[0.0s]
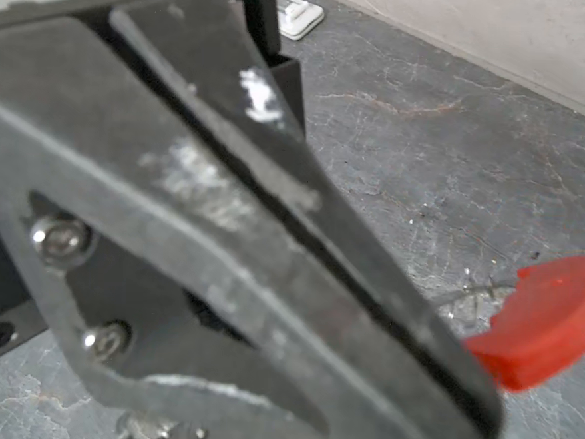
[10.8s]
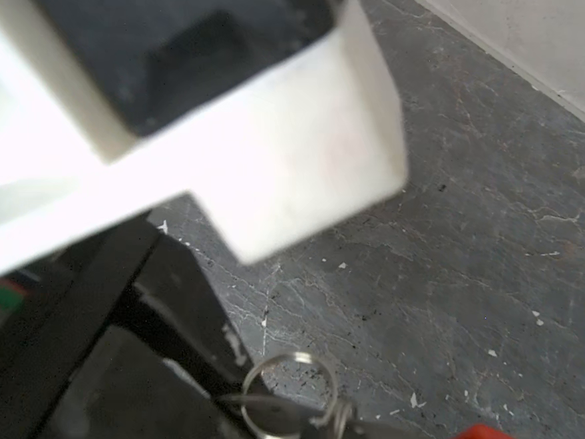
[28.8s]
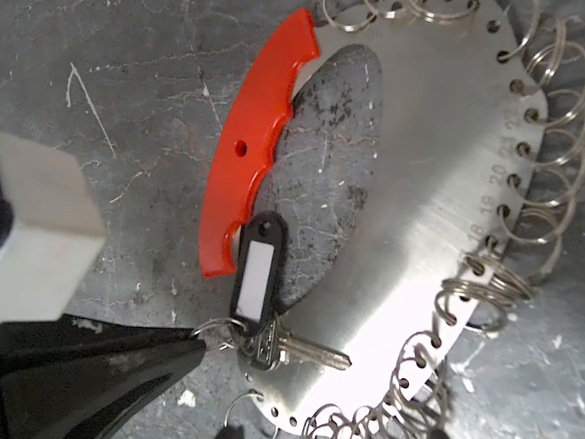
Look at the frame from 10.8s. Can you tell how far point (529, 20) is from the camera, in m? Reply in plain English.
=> Relative to the camera, point (529, 20) sits at a depth of 0.444 metres.
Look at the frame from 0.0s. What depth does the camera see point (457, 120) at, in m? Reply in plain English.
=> Relative to the camera, point (457, 120) sits at a depth of 0.499 metres.
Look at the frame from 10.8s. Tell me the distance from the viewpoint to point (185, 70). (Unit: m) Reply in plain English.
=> The range from the camera to point (185, 70) is 0.050 metres.
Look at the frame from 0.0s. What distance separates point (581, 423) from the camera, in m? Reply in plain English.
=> The estimated depth of point (581, 423) from the camera is 0.329 metres.
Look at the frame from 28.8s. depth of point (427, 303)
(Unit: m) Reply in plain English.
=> Point (427, 303) appears at a camera distance of 0.156 metres.
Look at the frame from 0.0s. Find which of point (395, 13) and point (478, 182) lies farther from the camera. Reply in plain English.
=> Of the two, point (395, 13) and point (478, 182), the farther is point (395, 13).
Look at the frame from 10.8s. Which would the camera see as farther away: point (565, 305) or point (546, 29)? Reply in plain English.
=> Looking at point (565, 305) and point (546, 29), the one further back is point (546, 29).
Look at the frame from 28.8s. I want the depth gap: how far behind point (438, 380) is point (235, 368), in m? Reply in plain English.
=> The depth of point (235, 368) minus the depth of point (438, 380) comes out to 0.057 metres.
